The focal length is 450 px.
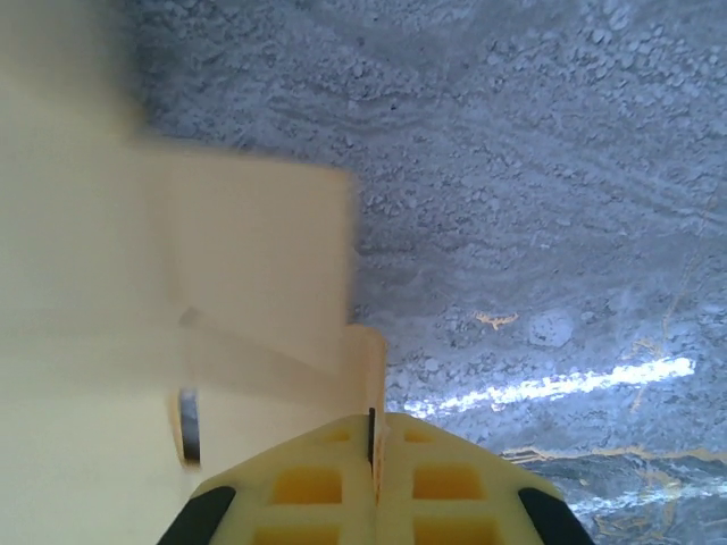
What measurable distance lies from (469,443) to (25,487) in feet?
0.40

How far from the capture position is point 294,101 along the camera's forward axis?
0.289 ft

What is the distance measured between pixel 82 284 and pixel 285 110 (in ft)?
0.20

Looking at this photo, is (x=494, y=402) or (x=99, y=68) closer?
(x=99, y=68)

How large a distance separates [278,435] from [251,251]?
49 mm

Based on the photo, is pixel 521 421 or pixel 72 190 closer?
pixel 72 190

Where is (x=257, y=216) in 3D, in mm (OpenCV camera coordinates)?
(-24, -12, 95)

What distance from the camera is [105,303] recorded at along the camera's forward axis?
0.10m

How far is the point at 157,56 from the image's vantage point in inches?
3.34

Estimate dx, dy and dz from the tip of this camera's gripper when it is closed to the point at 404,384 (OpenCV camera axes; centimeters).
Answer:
(0.7, -0.8, 1.6)

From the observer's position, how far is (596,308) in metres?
0.10

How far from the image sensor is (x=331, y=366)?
10.8 centimetres

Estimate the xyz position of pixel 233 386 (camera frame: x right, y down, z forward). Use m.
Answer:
(-0.033, 0.028, 0.110)

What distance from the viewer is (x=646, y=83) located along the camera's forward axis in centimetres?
8.8

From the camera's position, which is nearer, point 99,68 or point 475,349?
point 99,68

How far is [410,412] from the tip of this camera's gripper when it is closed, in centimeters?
2.1

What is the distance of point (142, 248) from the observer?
0.10 meters

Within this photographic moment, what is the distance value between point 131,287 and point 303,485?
61mm

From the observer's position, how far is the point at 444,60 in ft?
0.28

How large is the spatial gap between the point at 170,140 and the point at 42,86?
2.6cm

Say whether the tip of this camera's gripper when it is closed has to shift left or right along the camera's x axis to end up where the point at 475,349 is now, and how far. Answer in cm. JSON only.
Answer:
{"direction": "right", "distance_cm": 2.4}

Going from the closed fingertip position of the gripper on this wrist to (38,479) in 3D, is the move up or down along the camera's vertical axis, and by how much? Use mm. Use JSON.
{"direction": "down", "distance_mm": 21}

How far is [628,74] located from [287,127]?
0.226 feet

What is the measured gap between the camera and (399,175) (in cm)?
9.3

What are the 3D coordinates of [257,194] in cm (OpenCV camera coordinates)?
(-2.4, -1.7, 9.4)
